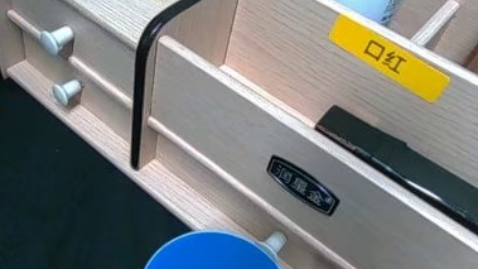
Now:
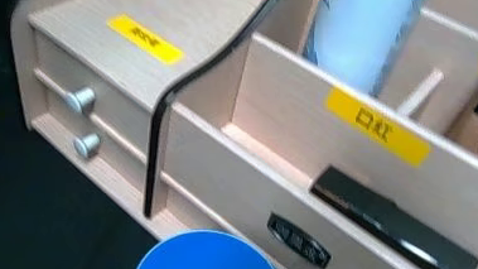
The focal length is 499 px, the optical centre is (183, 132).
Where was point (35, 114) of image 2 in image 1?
[11, 62]
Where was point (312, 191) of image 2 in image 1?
[317, 130]
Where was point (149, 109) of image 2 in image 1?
[133, 44]
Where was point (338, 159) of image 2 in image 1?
[344, 98]
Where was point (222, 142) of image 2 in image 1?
[216, 77]
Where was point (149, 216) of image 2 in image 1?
[136, 167]
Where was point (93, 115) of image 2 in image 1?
[73, 58]
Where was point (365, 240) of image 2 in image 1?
[378, 180]
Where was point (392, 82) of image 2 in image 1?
[401, 15]
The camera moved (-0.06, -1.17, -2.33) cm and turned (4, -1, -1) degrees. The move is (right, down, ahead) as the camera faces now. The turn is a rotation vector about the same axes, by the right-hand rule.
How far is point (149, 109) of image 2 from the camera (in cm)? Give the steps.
In image 1: (133, 44)
Lens distortion: small
Corrected for the turn = (133, 44) rotated by (-4, 1, 1) degrees = (143, 79)
Parallax in y = 79 − 109 = -30 px
Pixels from centre = 79 − 132 = -53 px
Depth = (focal length × move down − pixels from centre × move ahead) ÷ parallax = (499 × (-1.17) − (-53) × (-2.33)) ÷ (-30) = (-583.83 − 123.49) ÷ (-30) = -707.32 ÷ (-30) = 23.6 cm
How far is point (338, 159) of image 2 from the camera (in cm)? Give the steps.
In image 1: (344, 98)
Lens distortion: small
Corrected for the turn = (344, 98) rotated by (-4, 1, 1) degrees = (354, 136)
Parallax in y = 136 − 159 = -23 px
Pixels from centre = 136 − 132 = 4 px
Depth = (focal length × move down − pixels from centre × move ahead) ÷ parallax = (499 × (-1.17) − 4 × (-2.33)) ÷ (-23) = (-583.83 − (-9.32)) ÷ (-23) = -574.51 ÷ (-23) = 25.0 cm
